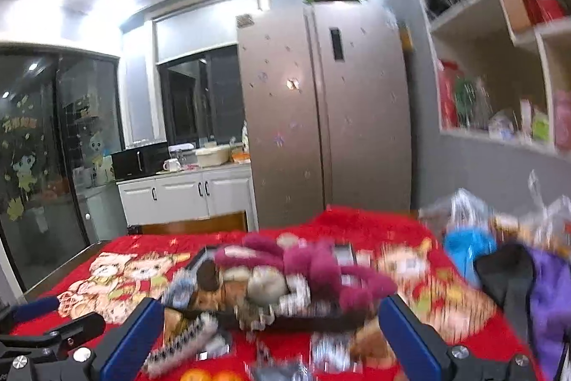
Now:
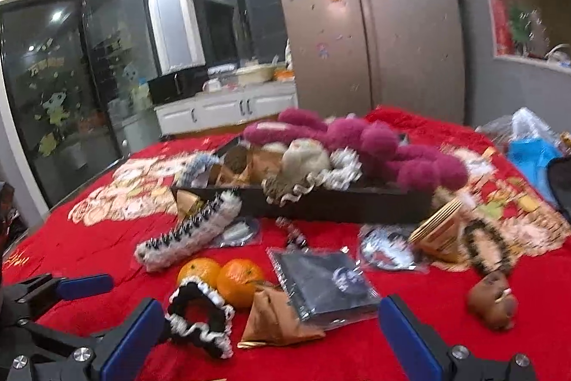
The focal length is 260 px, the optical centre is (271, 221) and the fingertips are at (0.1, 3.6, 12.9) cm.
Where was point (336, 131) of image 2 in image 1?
[290, 259]
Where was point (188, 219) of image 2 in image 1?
[176, 337]
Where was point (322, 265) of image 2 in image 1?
[286, 375]
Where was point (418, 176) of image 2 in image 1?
[355, 301]
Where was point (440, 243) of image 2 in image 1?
[372, 349]
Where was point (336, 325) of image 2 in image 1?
out of view
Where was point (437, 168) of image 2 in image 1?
[369, 292]
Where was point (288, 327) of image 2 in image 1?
out of view
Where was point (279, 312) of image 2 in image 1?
out of view
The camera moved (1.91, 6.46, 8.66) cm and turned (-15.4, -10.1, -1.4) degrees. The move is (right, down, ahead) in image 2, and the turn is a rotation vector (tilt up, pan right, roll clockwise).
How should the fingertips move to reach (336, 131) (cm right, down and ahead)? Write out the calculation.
Same point in image 1: (290, 259)
Lens distortion: too large to triangulate
Depth by eye ≈ 28.9 cm
Right of the camera ≈ 7.7 cm
Down from the camera ≈ -10.7 cm
From the fingertips = (right, down, depth) - fingertips = (7.7, -10.7, 28.9) - (0.1, 3.6, 12.9) = (7.6, -14.3, 16.0) cm
Between the fingers? no
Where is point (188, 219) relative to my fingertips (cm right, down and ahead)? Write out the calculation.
Same point in image 1: (176, 337)
Lens distortion: too large to triangulate
Depth by eye ≈ 29.1 cm
Right of the camera ≈ -9.7 cm
Down from the camera ≈ -0.2 cm
From the fingertips = (right, down, depth) - fingertips = (-9.7, -0.2, 29.1) - (0.1, 3.6, 12.9) = (-9.8, -3.8, 16.2) cm
Between the fingers? no
